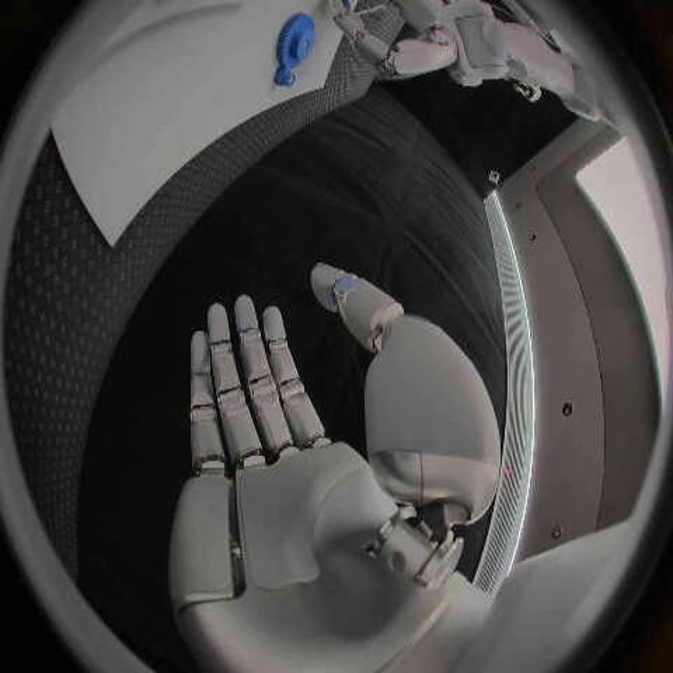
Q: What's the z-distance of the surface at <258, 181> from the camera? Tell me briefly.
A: Around 9.6 inches.
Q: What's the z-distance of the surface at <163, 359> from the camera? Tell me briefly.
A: Around 6.5 inches.
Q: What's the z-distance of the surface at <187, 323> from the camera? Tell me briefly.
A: Around 7.2 inches.
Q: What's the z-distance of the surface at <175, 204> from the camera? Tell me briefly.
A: Around 5.7 inches.
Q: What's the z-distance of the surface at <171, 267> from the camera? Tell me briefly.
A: Around 7.1 inches.
